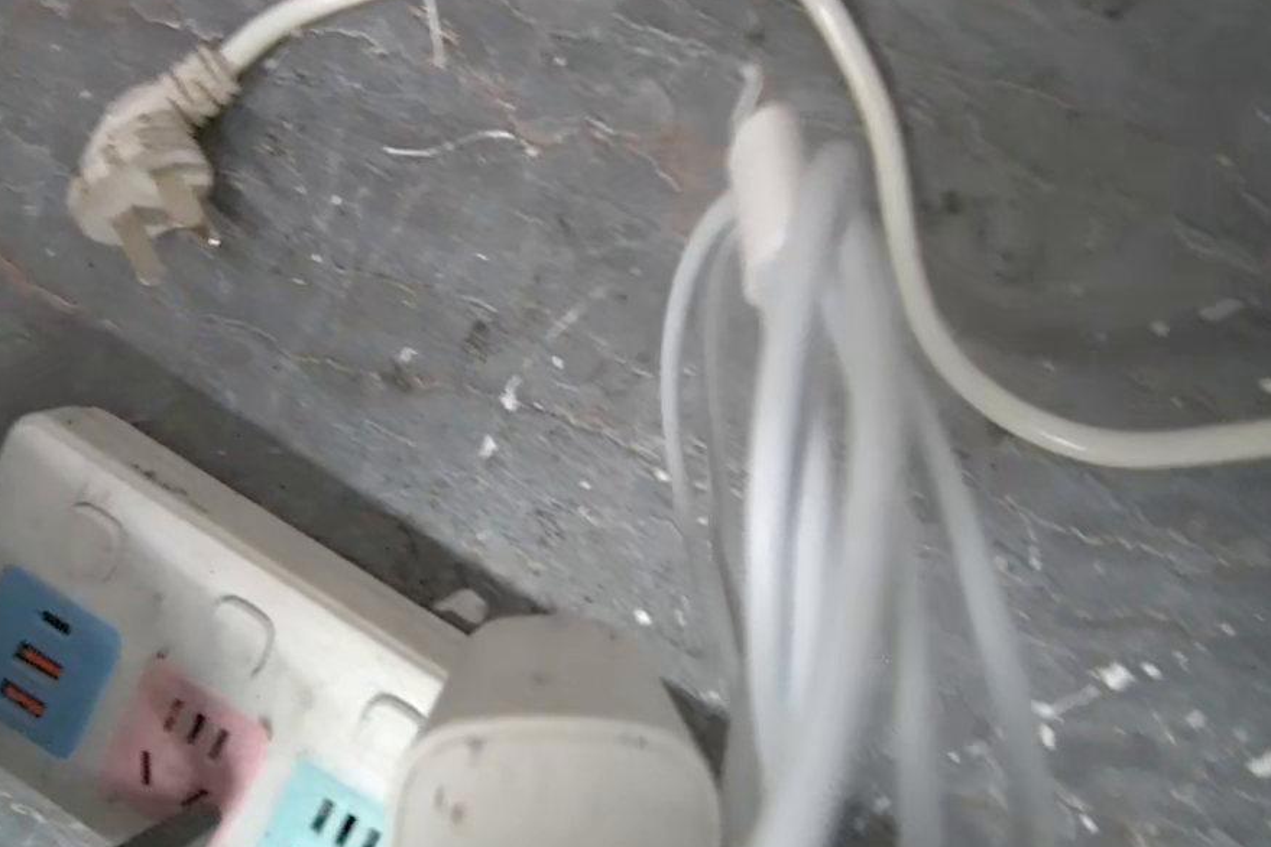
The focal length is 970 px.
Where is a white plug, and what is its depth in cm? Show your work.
Location: (138, 191)
Edges: (84, 151), (211, 169)
Apparent size = √((211 − 84)² + (169 − 151)²) = 128 px
Physical size ≈ 3.0 cm
Distance = focal length × physical size ÷ apparent size = 970 × 3.0 ÷ 128 = 22.7 cm
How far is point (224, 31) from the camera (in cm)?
25.0
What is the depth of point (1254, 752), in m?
0.221
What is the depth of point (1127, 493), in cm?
22.3
